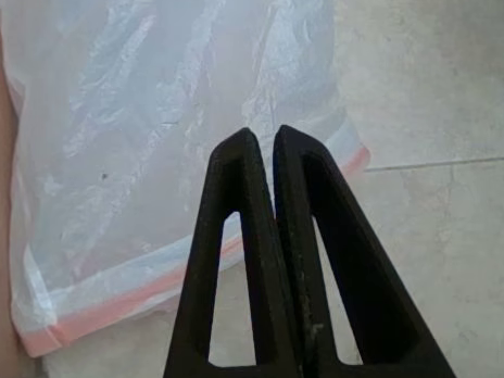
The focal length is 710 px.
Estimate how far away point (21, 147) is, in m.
0.57
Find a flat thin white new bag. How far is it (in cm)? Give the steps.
Pixel: (154, 141)
Edges: (11, 96), (336, 78)
Apparent size = √((336 - 11)² + (96 - 78)²) = 325 px
Physical size ≈ 27.5 cm
Depth = focal length · physical size / apparent size = 710 · 27.5 / 325 = 60.1 cm
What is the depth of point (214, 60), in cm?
58.5
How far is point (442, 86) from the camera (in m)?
0.73
